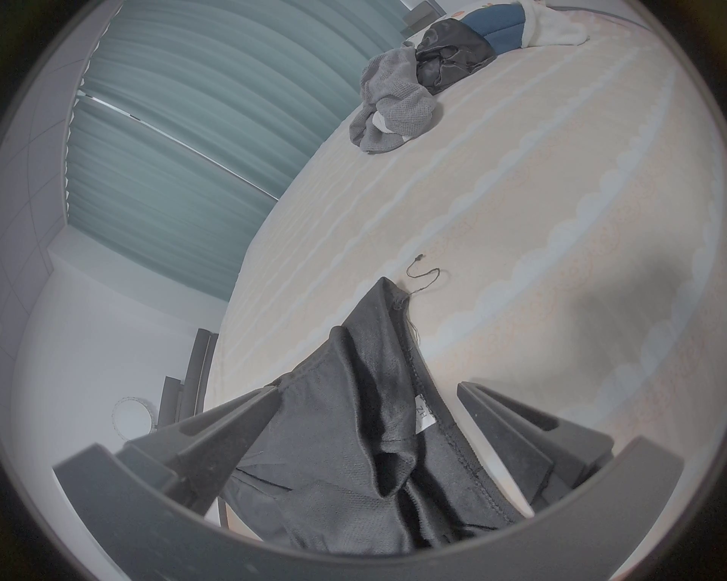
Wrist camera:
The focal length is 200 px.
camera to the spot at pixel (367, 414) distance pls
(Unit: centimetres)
11.3 cm
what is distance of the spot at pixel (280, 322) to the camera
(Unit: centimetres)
30.5 cm
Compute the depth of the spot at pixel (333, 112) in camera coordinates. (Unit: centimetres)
102.1 cm
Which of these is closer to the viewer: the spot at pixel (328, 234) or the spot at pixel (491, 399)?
the spot at pixel (491, 399)
